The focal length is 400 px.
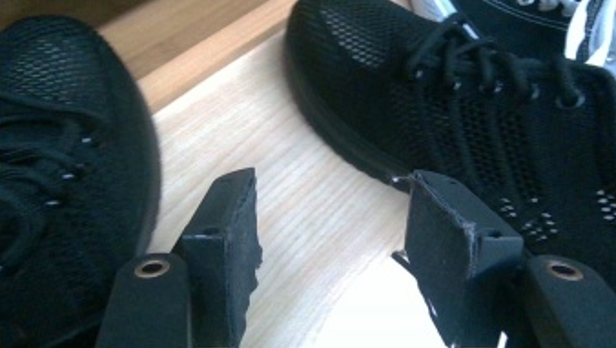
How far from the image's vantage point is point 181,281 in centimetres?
6.7

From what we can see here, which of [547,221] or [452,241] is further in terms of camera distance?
[547,221]

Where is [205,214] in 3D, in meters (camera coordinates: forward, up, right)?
(0.083, -0.009, -0.022)

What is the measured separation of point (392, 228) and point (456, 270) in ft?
0.53

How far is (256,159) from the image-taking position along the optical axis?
0.25m

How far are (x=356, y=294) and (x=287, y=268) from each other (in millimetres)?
41

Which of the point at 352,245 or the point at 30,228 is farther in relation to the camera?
the point at 352,245

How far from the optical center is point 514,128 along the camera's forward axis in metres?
0.18

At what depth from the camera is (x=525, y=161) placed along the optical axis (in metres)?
0.18

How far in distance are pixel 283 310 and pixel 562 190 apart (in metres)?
0.14

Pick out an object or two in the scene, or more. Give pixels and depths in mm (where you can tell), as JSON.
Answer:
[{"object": "mesh shoe", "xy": [28, 197]}, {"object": "partner shoe", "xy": [494, 126], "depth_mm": 182}]

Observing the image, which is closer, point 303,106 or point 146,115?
point 146,115

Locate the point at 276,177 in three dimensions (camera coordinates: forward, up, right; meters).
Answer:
(0.244, -0.002, -0.020)

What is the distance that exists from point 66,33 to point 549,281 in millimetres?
226

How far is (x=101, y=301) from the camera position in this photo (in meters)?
0.13

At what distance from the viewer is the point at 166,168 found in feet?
0.78

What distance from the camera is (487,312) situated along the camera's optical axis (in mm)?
78

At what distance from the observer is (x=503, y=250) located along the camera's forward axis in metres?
0.07
